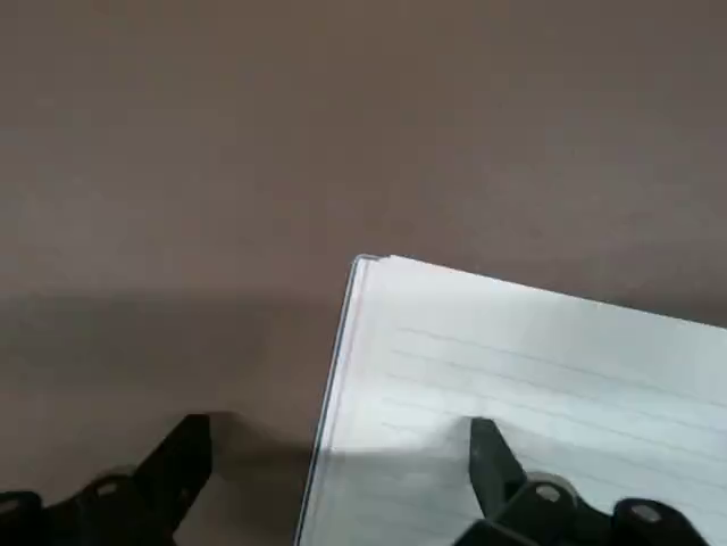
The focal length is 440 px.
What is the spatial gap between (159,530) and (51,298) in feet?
0.367

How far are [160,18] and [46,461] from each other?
159 mm

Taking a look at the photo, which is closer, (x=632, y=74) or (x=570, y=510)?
(x=570, y=510)

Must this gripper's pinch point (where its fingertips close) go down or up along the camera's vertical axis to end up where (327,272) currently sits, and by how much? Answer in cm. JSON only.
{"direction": "up", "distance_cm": 5.3}

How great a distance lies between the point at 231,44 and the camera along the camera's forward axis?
0.495 ft

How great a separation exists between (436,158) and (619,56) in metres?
0.070

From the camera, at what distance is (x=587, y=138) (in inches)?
5.74

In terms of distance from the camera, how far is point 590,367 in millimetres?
140

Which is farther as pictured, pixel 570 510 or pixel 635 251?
pixel 635 251

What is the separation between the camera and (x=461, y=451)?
0.143m

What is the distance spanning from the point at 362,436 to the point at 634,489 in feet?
0.290

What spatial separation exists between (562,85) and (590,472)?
127 mm

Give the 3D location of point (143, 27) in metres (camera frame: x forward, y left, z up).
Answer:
(0.152, 0.077, 0.087)

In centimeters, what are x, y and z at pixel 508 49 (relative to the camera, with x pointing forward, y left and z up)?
(14.7, -4.8, 7.7)

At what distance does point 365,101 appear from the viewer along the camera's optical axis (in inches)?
5.87

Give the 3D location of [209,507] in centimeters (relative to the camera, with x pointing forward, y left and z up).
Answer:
(15.1, 5.4, -7.9)

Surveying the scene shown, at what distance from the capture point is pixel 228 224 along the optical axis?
15.1 centimetres

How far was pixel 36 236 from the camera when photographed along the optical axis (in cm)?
15.2

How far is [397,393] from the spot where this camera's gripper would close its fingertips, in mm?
26

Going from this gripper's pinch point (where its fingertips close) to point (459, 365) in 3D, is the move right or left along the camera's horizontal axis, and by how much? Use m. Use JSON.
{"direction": "right", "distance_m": 0.039}

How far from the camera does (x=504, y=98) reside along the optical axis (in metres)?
0.147

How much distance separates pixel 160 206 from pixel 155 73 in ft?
0.152

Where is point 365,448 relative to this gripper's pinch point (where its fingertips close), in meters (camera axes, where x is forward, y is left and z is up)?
(-0.011, -0.008, -0.005)

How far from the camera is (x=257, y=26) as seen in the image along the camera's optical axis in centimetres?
15.0
